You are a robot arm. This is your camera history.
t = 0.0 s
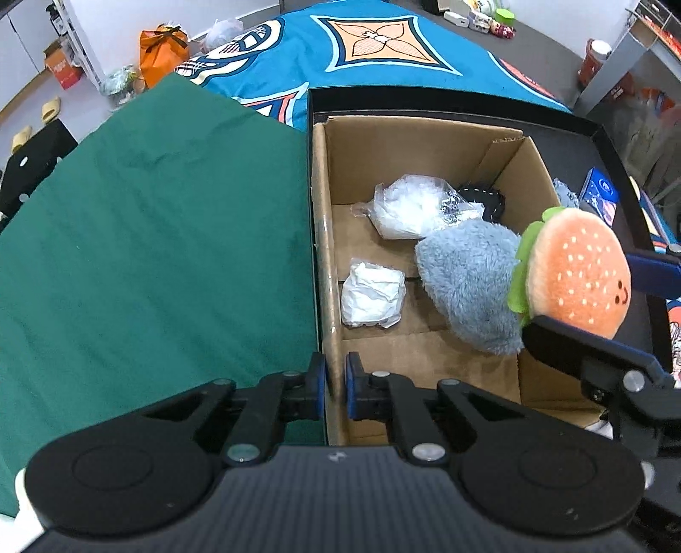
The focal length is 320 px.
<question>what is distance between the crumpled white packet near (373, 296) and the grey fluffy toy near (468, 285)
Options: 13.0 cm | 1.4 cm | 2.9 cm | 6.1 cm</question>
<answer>6.1 cm</answer>
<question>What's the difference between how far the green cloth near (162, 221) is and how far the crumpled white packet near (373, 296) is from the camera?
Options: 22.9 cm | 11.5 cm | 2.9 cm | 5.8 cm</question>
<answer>5.8 cm</answer>
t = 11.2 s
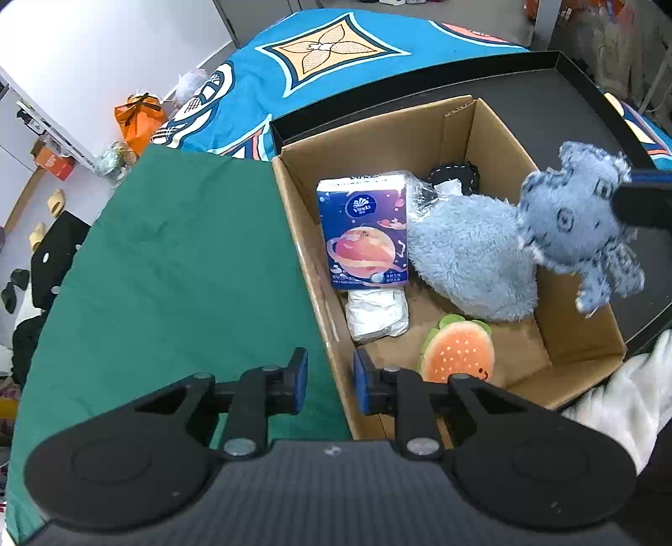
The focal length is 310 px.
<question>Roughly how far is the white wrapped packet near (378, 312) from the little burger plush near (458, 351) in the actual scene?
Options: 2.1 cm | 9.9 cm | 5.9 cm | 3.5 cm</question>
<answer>5.9 cm</answer>
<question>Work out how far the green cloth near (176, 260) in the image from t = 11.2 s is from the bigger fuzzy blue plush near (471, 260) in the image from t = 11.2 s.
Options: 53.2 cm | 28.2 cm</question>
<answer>28.2 cm</answer>
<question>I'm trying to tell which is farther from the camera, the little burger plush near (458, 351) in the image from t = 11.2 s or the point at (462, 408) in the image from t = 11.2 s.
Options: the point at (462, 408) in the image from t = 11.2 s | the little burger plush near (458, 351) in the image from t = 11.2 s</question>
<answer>the little burger plush near (458, 351) in the image from t = 11.2 s</answer>
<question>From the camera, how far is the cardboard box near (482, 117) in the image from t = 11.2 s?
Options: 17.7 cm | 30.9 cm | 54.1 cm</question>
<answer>17.7 cm</answer>
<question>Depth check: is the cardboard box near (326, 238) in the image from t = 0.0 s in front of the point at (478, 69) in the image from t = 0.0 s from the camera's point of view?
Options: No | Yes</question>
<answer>Yes</answer>
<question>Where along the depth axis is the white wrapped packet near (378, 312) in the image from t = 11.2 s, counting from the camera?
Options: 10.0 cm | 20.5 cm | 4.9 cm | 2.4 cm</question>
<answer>20.5 cm</answer>
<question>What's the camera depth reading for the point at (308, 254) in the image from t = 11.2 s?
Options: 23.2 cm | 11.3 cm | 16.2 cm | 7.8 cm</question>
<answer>16.2 cm</answer>
